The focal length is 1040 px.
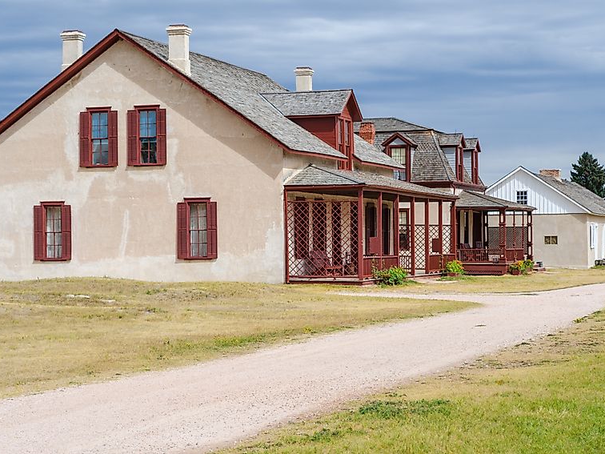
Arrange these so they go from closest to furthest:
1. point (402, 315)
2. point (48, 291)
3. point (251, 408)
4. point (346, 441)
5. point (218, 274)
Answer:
point (346, 441), point (251, 408), point (402, 315), point (48, 291), point (218, 274)

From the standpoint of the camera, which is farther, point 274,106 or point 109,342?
point 274,106

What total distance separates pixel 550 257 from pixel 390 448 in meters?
49.3

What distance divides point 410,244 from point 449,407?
28351 mm

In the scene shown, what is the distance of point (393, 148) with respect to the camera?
48.5 metres

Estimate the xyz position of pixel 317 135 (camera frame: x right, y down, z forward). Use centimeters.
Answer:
(53, -329, 3753)

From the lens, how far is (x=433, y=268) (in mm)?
40080

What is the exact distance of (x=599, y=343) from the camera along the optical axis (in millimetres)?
16238

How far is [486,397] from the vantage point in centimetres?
1107

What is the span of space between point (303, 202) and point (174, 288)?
5992 millimetres

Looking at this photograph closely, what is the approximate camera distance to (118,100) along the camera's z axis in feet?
112

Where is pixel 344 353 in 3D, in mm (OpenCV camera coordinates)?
(639, 1923, 15842)

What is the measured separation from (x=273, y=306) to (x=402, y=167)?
2113cm

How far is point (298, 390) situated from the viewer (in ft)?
40.1

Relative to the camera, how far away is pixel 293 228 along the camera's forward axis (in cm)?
3313

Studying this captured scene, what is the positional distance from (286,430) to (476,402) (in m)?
2.15

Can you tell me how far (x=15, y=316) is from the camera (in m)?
21.9

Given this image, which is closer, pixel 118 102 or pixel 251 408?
pixel 251 408

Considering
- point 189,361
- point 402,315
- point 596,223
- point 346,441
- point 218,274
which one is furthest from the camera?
point 596,223

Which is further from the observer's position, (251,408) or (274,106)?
(274,106)

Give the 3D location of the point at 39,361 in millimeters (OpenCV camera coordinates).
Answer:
(-3956, 2023, 15690)

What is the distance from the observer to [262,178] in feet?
108

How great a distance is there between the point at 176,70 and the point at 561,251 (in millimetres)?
29949
